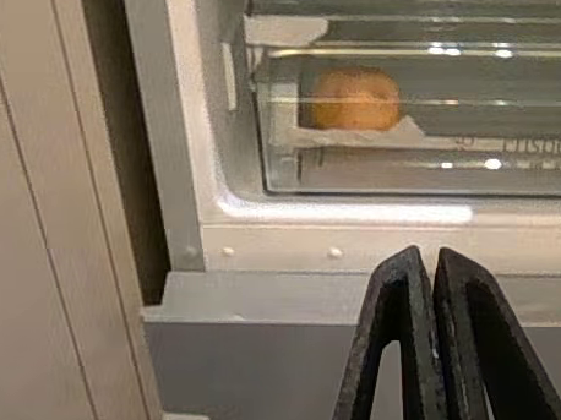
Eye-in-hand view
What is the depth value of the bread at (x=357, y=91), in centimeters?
around 57.3 cm
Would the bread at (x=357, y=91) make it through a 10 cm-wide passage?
yes
